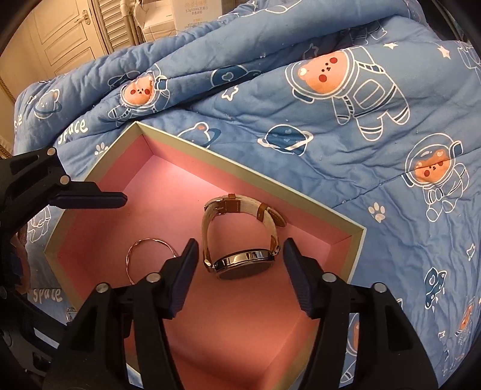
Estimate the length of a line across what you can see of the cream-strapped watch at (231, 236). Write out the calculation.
Real size: about 5.3 cm
Edge pixels: (201, 232), (278, 244)
Size in the image = sqrt((278 - 201)^2 + (244 - 232)^2) = 78 px
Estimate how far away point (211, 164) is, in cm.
13.1
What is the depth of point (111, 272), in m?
0.124
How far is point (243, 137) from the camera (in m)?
0.185
